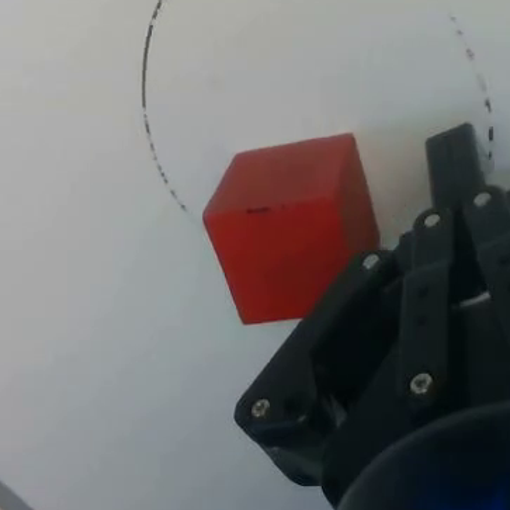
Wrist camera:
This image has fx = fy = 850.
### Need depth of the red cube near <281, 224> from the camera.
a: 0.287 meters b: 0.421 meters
a

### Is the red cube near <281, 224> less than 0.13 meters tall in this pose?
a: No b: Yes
b

